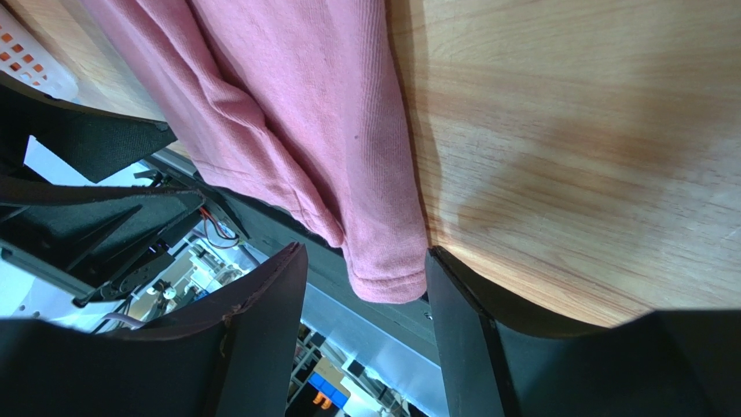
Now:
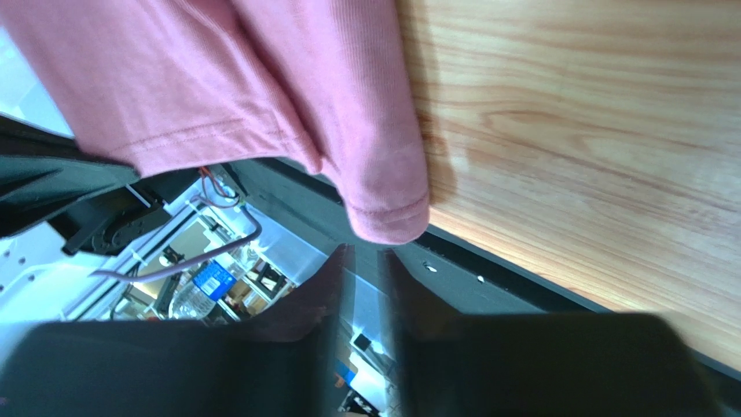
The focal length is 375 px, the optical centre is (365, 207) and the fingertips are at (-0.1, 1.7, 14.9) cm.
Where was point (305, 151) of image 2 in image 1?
[327, 227]
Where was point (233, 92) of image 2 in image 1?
[261, 177]
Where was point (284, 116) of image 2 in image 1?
[307, 195]
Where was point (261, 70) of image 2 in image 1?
[289, 159]
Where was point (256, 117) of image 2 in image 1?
[281, 197]
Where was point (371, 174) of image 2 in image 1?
[381, 256]
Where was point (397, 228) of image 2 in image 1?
[400, 291]
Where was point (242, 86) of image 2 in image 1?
[269, 172]
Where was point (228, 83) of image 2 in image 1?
[256, 170]
